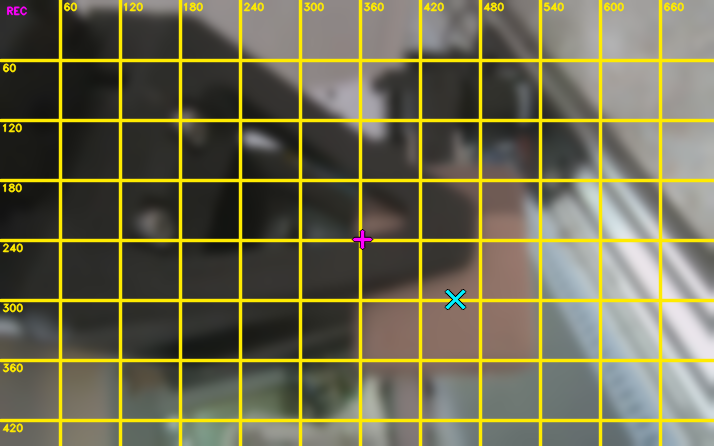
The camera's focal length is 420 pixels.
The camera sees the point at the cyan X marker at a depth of 0.094 m.
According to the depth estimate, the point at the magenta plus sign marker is 0.093 m from the camera.
